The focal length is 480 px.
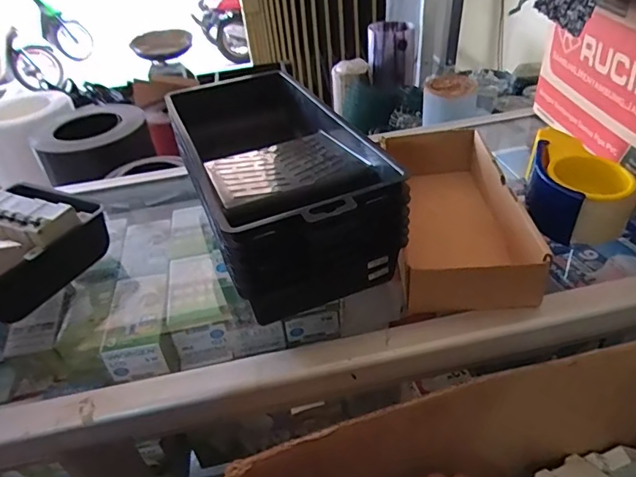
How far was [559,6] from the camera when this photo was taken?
0.500m

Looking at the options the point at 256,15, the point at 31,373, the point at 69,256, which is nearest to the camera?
the point at 69,256

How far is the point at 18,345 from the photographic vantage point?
1.766 ft

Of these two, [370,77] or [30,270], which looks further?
[370,77]

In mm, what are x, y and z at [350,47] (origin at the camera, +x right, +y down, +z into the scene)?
(162, -948, 2382)

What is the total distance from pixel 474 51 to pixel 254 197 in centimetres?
152.1

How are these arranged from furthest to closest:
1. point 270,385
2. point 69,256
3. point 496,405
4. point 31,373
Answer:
point 31,373 → point 69,256 → point 496,405 → point 270,385

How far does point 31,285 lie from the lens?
0.451 meters

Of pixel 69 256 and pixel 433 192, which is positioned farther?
pixel 433 192

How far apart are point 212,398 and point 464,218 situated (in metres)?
0.318

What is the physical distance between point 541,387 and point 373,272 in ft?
0.587

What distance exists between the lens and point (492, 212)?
20.42 inches

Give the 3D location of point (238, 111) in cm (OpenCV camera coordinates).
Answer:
(-10.2, -16.3, 61.3)

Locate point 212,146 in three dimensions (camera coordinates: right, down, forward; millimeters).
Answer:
(-134, -116, 606)

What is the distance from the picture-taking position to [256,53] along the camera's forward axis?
225.6 cm

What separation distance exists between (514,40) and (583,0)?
116.8cm

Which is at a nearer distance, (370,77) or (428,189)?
(428,189)

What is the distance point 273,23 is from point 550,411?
2145mm

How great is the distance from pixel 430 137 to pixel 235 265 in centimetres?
33.2

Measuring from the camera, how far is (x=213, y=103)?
0.583m

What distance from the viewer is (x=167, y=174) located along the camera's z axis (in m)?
0.723

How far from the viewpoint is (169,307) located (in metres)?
0.553

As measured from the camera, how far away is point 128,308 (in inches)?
21.83
